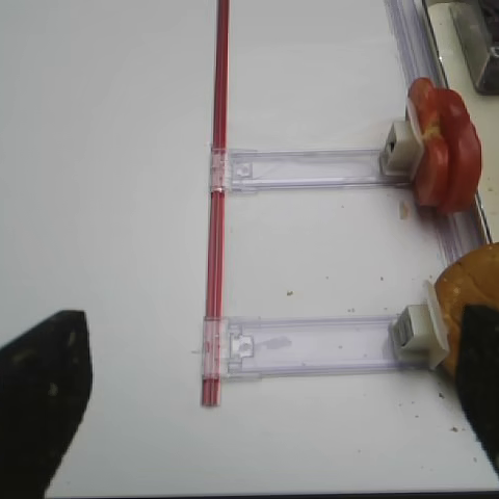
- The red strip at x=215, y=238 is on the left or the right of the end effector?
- I'd say left.
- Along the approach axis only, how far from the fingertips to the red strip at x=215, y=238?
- The red strip at x=215, y=238: 20.1 cm.
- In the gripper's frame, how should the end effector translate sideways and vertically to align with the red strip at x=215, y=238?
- Shift 3.5 cm left and 5.7 cm down.
